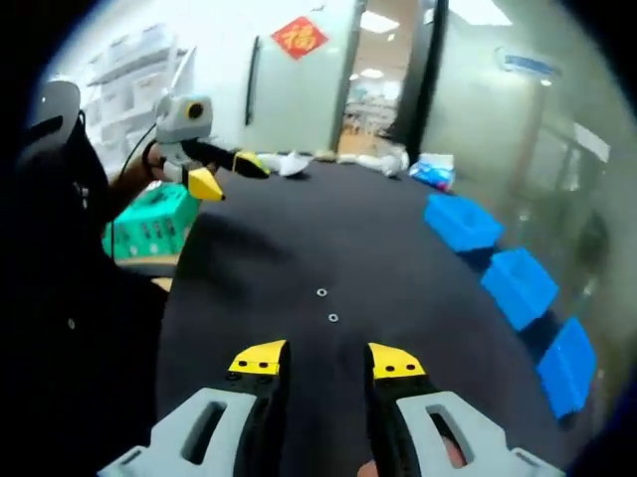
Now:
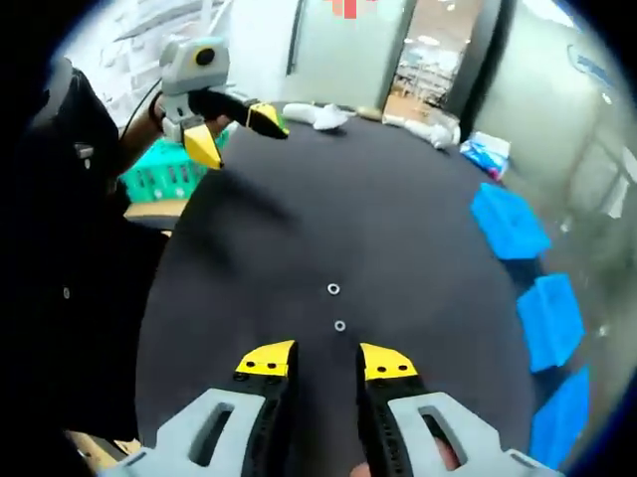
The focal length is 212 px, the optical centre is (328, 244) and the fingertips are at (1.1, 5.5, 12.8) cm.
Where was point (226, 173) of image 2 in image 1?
[216, 215]
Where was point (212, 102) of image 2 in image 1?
[202, 151]
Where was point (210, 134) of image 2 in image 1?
[210, 174]
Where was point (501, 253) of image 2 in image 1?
[457, 247]
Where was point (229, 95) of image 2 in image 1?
[214, 146]
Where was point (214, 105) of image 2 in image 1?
[204, 154]
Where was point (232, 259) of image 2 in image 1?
[233, 279]
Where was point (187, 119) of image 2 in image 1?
[188, 163]
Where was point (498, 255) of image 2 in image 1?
[454, 250]
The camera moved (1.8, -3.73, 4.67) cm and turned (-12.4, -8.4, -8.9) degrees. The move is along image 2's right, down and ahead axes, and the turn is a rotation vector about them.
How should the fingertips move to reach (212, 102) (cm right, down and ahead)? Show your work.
Match in image 1: (202, 151)
Lens distortion: too large to triangulate
Estimated depth: about 16.5 cm
Right of the camera: about -12.7 cm
Down from the camera: about -15.6 cm
From the fingertips = (right, down, depth) - fingertips = (-12.7, -15.6, 16.5) - (1.1, 5.5, 12.8) = (-13.8, -21.1, 3.7) cm
Would closing now pinch that exact spot? no
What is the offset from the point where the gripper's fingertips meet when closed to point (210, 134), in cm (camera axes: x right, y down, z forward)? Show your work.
Match in image 1: (210, 174)
Lens distortion: too large to triangulate
Estimated depth: about 13.4 cm
Right of the camera: about -9.6 cm
Down from the camera: about -9.0 cm
From the fingertips = (right, down, depth) - fingertips = (-9.6, -9.0, 13.4) - (1.1, 5.5, 12.8) = (-10.7, -14.5, 0.6) cm
Would closing now pinch that exact spot? no
